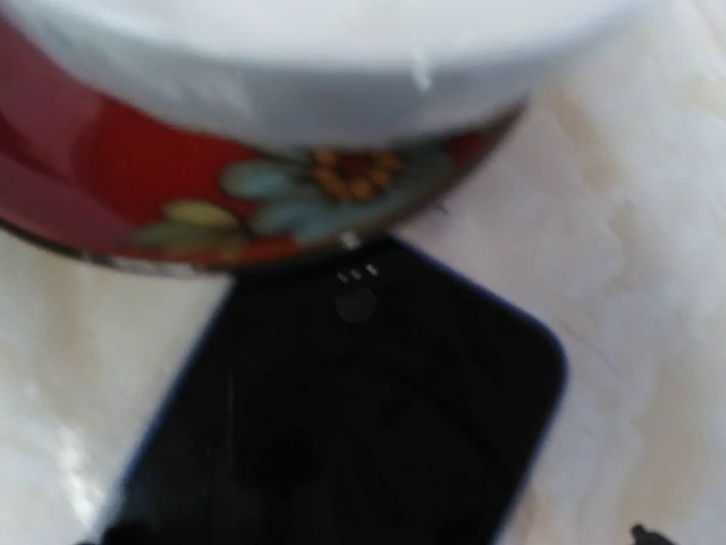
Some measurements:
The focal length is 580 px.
nearer the camera? the point at (212,181) or the point at (673,217)
point at (212,181)

nearer the camera? the point at (507,167) or the point at (144,479)
point at (144,479)

nearer the camera? the point at (94,326) or the point at (621,202)
point at (94,326)

